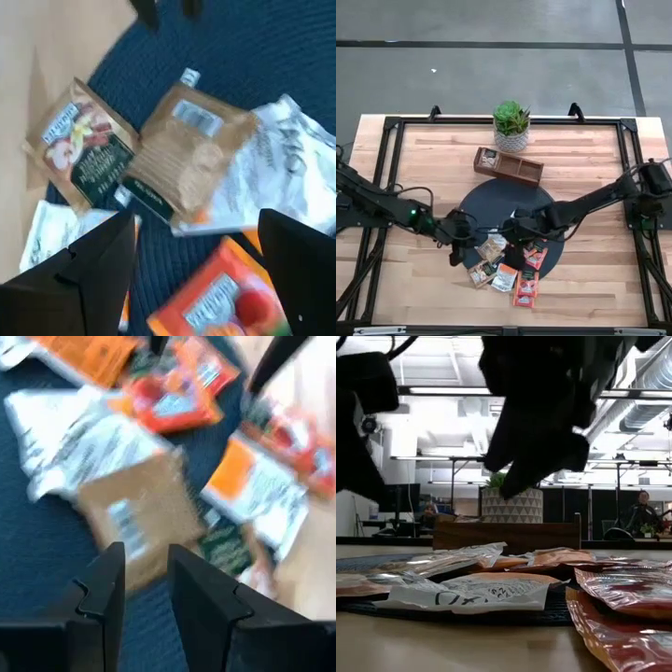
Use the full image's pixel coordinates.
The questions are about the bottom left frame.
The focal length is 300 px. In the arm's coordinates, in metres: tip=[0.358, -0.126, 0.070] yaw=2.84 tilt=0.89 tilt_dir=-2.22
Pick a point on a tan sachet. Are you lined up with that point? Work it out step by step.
Tan sachet: at (141, 519)
Where the gripper would land, going straight down: (98, 591)
Error right in the picture ≈ 0.020 m
Error up in the picture ≈ 0.041 m
Picture right, in the arm's axes = (cos(yaw), sin(yaw)) = (cos(2.84), sin(2.84)) = (-0.955, 0.297)
Picture up, in the arm's axes = (-sin(yaw), cos(yaw)) = (-0.297, -0.955)
Move = error right × picture right + error up × picture up = 0.020 × (-0.955, 0.297) + 0.041 × (-0.297, -0.955) = (-0.031, -0.033) m
New position = tip + move = (0.358, -0.126) + (-0.031, -0.033) = (0.327, -0.159) m
Length of the move = √((-0.031)² + (-0.033)²) = 0.045 m
Lined up (within 0.02 m)? 0.045 ≥ 0.02, so no
